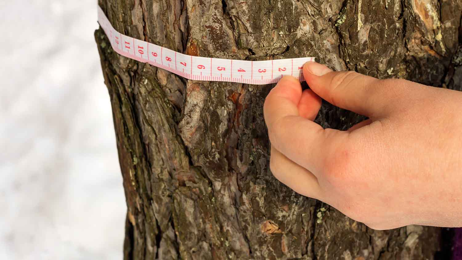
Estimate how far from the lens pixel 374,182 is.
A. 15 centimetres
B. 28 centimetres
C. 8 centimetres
B.
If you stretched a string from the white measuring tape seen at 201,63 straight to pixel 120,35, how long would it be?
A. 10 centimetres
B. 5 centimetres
B.
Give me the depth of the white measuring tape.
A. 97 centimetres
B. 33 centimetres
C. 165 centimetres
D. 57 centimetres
B.
